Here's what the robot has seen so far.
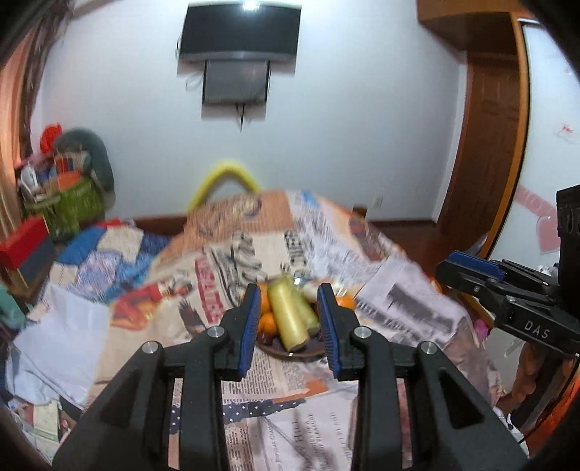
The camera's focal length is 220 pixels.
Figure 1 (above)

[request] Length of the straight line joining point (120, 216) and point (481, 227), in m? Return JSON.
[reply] {"result_m": 3.04}
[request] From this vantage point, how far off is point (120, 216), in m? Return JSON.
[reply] {"result_m": 1.34}
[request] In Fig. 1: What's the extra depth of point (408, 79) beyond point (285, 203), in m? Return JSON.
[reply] {"result_m": 0.60}
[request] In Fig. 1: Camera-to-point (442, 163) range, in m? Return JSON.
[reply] {"result_m": 1.82}
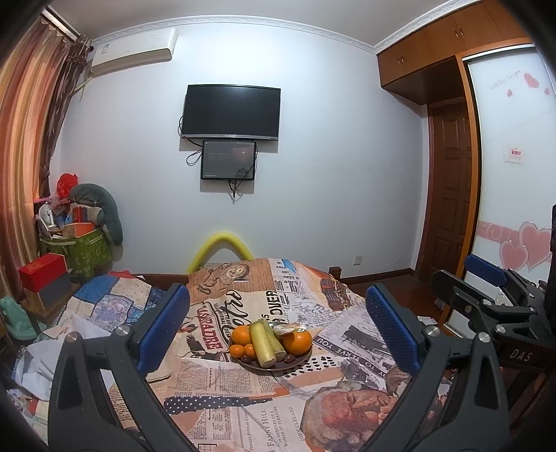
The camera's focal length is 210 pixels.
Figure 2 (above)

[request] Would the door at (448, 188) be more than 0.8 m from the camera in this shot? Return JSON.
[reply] {"result": true}
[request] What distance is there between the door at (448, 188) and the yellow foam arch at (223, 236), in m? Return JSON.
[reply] {"result_m": 2.19}
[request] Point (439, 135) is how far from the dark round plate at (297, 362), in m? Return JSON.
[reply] {"result_m": 2.44}
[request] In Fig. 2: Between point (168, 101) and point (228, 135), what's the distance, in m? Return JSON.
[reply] {"result_m": 0.62}
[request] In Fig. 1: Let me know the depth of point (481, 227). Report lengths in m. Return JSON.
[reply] {"result_m": 1.46}
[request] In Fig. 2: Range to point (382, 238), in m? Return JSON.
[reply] {"result_m": 2.02}
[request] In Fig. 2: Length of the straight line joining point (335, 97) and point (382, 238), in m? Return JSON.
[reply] {"result_m": 1.44}
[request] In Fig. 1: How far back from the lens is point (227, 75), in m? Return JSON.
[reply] {"result_m": 1.04}
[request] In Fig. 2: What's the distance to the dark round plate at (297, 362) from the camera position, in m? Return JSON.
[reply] {"result_m": 0.38}
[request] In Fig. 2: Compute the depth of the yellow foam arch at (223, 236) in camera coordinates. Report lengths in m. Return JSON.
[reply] {"result_m": 1.61}
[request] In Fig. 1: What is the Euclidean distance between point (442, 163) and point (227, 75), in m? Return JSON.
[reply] {"result_m": 2.09}
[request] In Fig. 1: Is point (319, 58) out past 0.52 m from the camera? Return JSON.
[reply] {"result": true}
